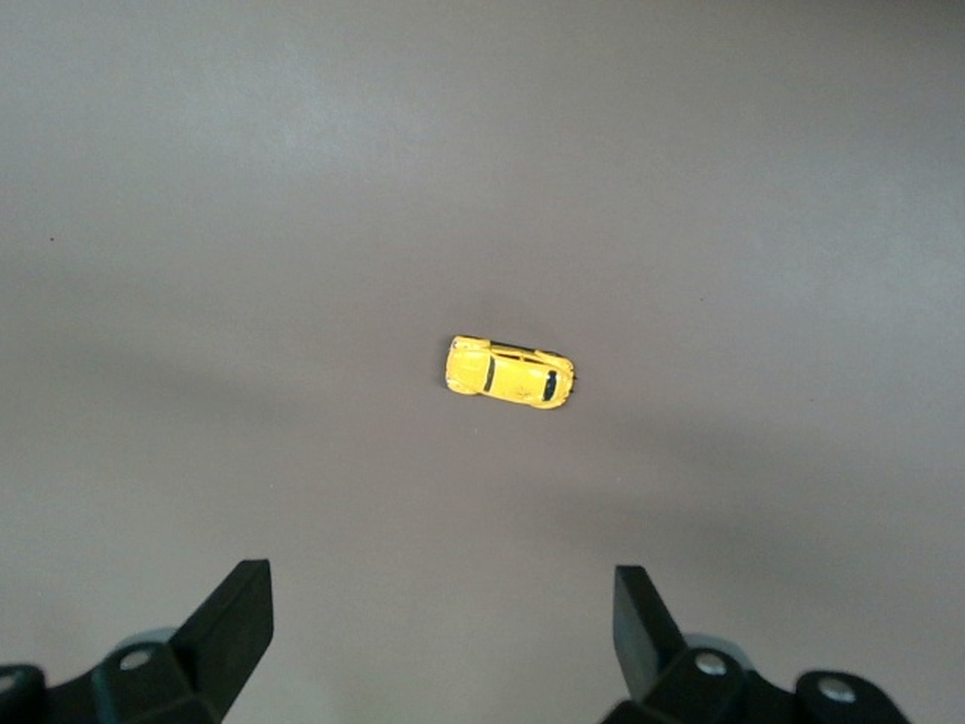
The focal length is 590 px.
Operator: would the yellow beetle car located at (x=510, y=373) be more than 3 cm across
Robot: Yes.
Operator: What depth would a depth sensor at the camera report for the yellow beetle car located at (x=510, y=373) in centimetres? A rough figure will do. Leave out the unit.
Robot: 47
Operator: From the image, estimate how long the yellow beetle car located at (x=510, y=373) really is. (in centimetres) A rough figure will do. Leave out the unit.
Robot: 10
